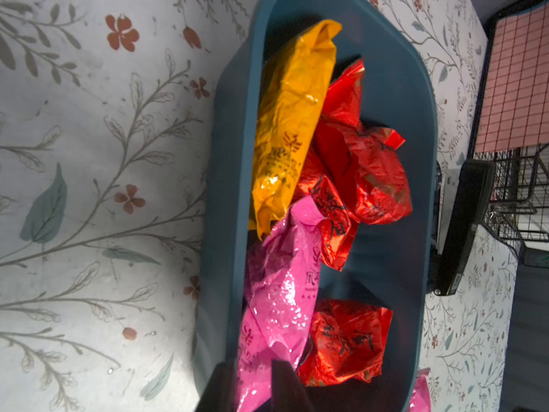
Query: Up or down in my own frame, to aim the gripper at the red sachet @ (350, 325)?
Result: down
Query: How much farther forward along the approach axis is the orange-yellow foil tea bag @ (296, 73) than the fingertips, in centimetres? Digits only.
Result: 7.9
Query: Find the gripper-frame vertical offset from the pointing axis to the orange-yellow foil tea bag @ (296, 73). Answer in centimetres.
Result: up by 9.5
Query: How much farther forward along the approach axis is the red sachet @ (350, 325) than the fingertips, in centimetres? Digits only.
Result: 6.9
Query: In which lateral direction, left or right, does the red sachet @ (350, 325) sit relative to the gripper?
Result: right
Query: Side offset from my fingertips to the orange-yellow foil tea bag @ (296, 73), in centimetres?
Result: right by 2.3
